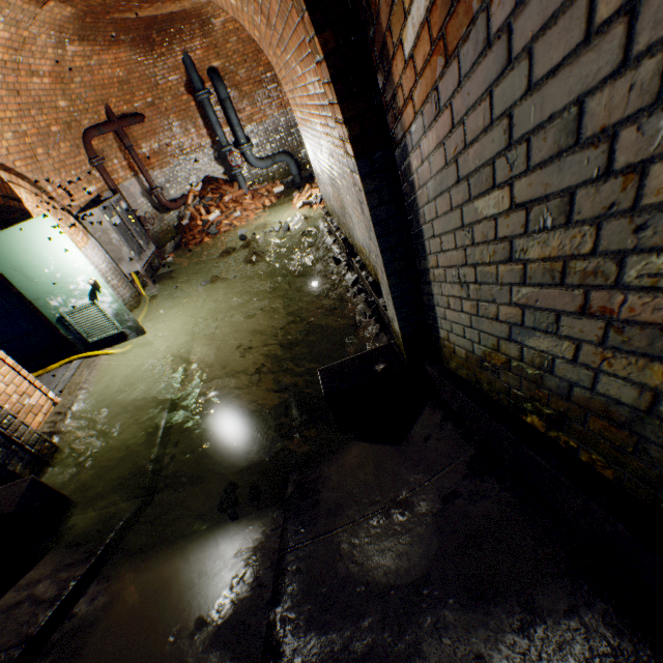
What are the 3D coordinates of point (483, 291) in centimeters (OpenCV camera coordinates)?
(65, -17, 142)

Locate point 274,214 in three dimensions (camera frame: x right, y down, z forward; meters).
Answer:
(-1.62, -3.29, 9.36)

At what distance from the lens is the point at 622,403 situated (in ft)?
2.91

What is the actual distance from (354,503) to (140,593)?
1619 millimetres

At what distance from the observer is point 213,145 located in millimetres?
9656

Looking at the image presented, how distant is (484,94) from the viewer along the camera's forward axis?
3.09 feet

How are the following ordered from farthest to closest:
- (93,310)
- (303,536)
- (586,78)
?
(93,310)
(303,536)
(586,78)

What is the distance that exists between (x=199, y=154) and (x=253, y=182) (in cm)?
173

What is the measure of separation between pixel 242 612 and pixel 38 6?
767 centimetres

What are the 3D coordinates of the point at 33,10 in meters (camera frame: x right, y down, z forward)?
(-4.18, -4.50, 4.66)

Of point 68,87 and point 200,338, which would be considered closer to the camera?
point 200,338

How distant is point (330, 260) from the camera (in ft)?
18.9

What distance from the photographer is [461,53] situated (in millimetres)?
966

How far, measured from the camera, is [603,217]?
73cm

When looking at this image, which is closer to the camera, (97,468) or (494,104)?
(494,104)

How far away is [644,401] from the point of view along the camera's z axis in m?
0.81

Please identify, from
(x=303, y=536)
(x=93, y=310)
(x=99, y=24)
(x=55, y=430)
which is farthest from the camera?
(x=99, y=24)

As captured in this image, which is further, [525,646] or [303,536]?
[303,536]

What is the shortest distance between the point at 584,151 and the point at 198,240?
9319mm

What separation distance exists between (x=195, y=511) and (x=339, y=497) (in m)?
1.58

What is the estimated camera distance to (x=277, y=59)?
463cm

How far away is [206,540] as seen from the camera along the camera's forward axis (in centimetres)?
255

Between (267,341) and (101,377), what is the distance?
2560 mm
